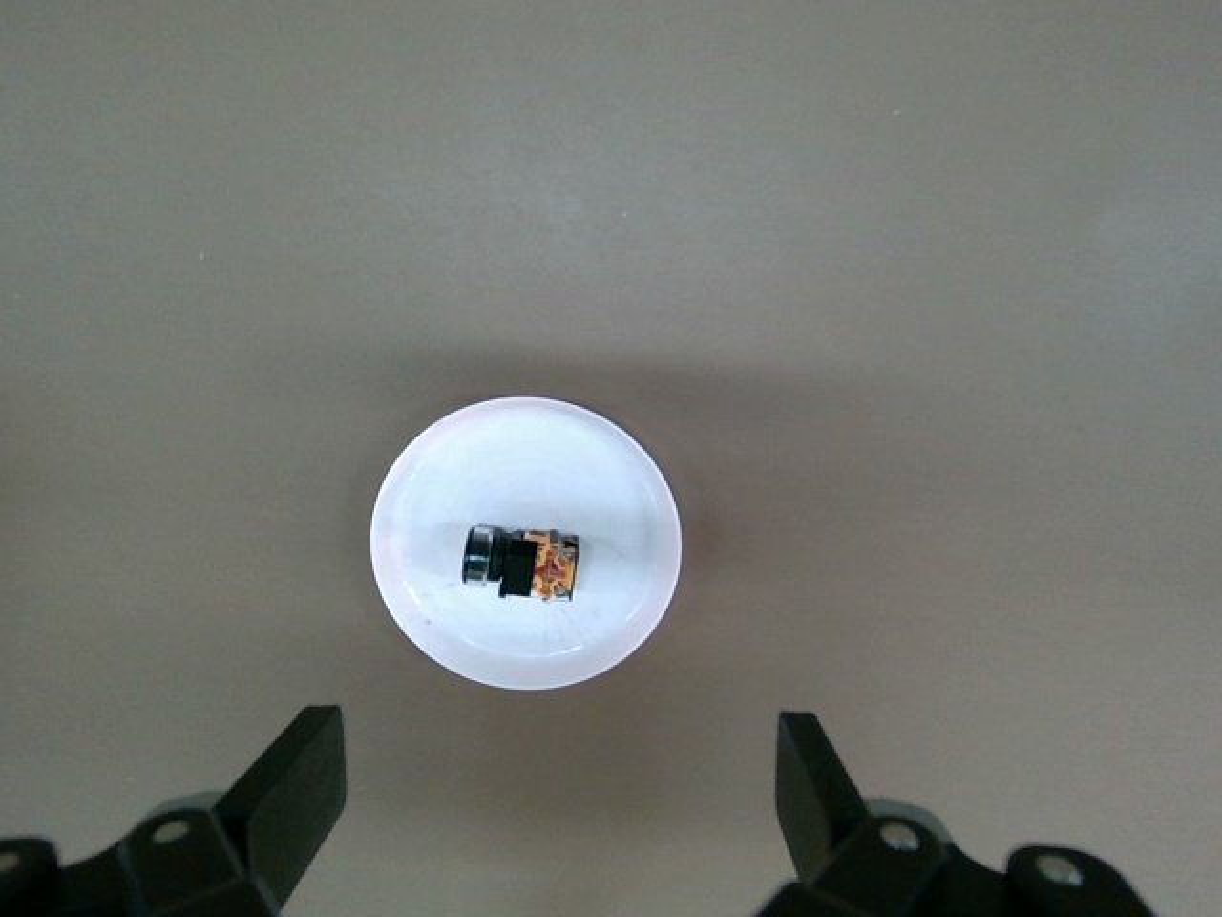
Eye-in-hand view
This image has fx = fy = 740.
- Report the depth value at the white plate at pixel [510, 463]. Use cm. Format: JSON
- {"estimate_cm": 44.1}
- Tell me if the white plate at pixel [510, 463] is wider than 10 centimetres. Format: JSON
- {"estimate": true}
